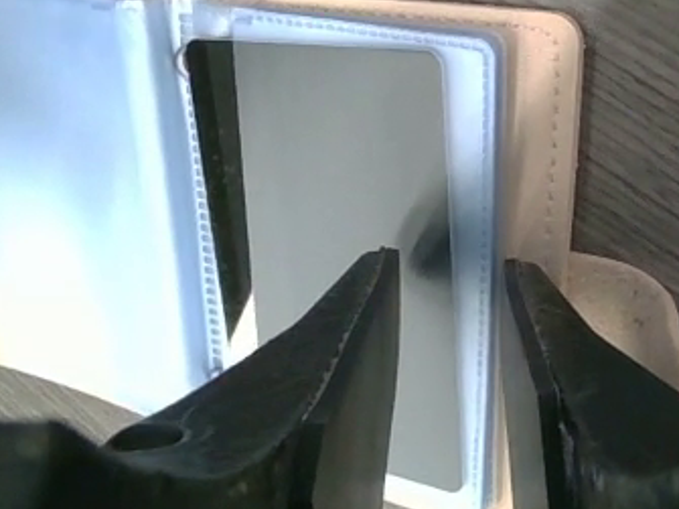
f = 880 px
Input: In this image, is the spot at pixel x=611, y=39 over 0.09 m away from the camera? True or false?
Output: True.
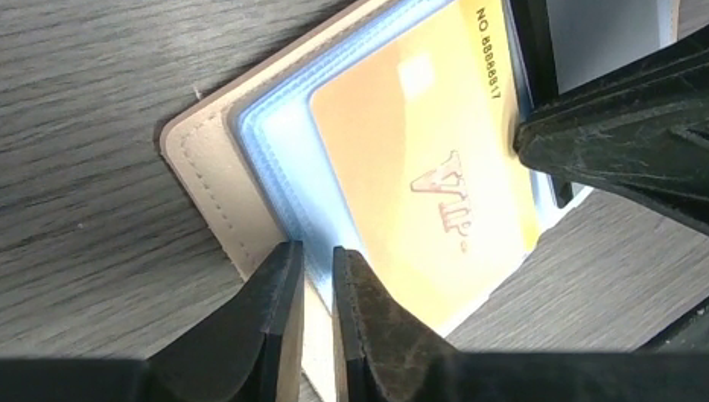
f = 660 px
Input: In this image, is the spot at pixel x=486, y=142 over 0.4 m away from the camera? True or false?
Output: False.
